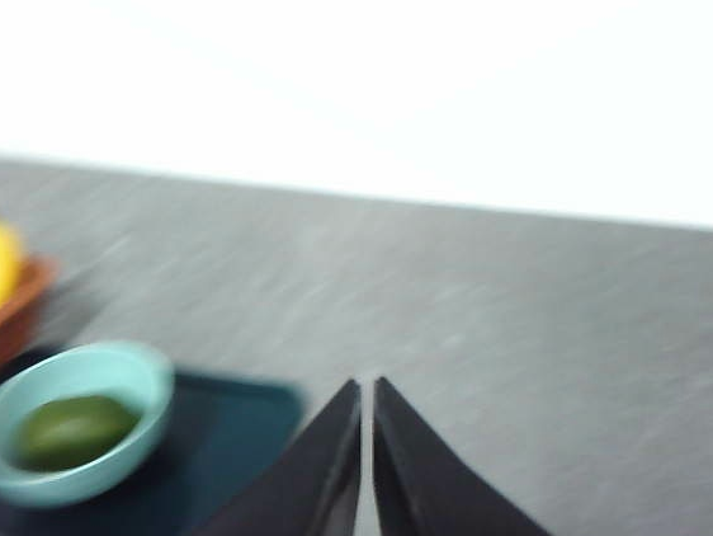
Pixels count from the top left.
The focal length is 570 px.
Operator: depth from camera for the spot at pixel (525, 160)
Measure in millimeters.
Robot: 684 mm
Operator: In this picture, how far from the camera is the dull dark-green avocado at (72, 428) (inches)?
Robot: 15.2 in
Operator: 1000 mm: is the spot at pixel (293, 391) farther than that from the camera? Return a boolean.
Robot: False
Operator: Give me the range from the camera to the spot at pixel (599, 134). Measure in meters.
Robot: 0.646 m
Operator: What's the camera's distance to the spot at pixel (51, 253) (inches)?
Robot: 26.2 in
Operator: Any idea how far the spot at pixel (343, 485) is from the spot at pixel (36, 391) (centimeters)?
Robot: 40.2 cm
